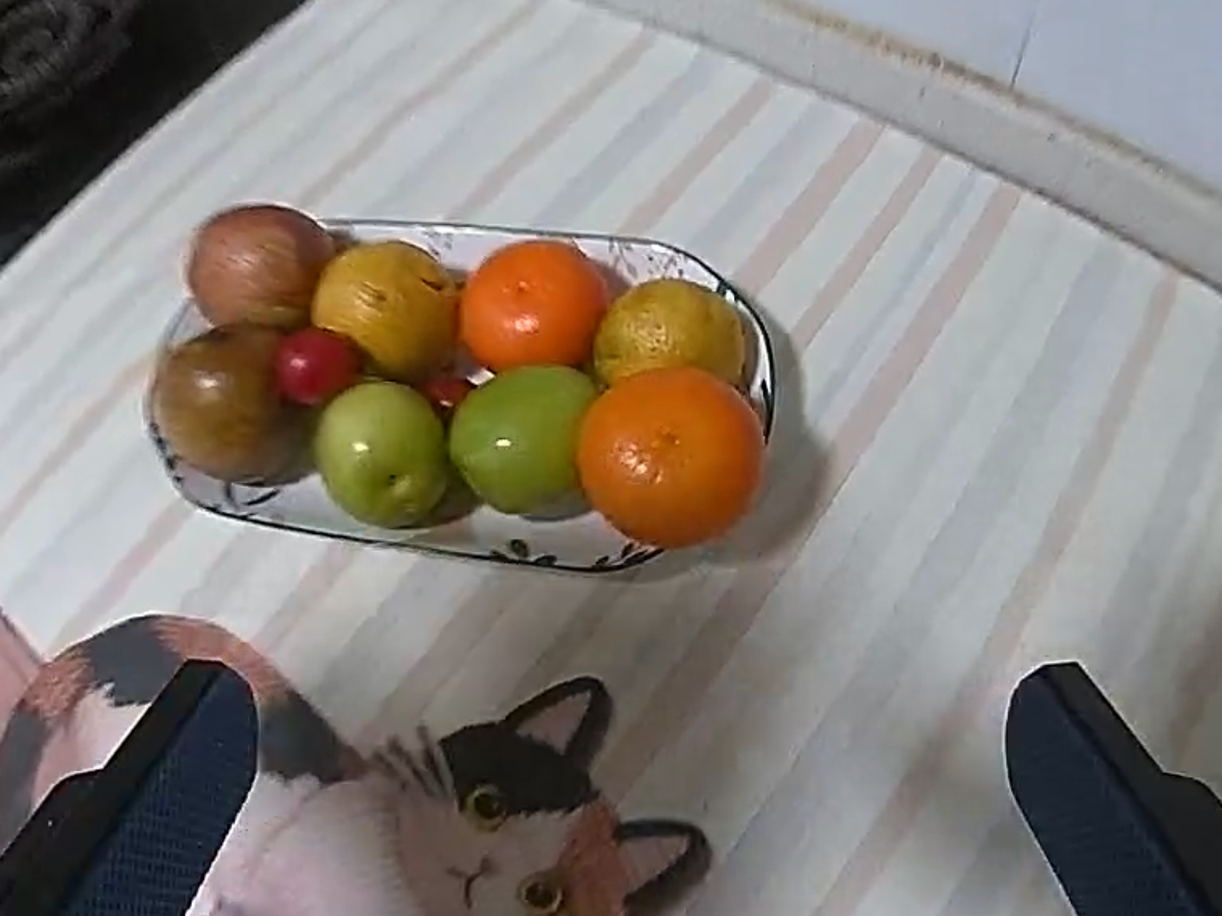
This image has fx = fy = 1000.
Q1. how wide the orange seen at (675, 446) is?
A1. about 0.063 metres

